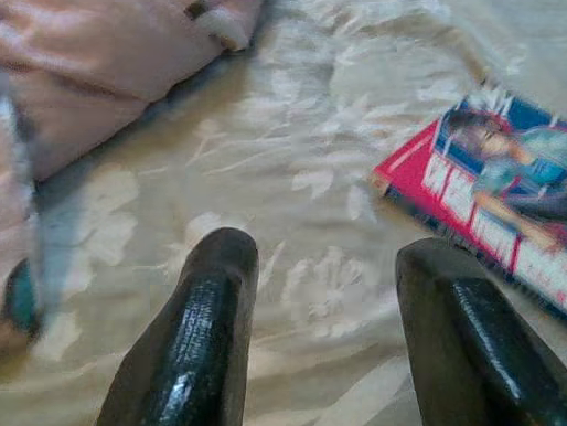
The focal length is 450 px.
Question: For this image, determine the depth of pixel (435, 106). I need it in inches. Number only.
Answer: 14.8

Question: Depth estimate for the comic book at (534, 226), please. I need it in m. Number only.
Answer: 0.287

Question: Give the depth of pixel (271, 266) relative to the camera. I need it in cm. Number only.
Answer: 28.1

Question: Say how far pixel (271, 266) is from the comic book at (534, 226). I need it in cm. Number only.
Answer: 17.5

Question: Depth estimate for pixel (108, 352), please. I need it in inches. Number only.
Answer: 9.7

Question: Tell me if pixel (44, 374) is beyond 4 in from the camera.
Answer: Yes.

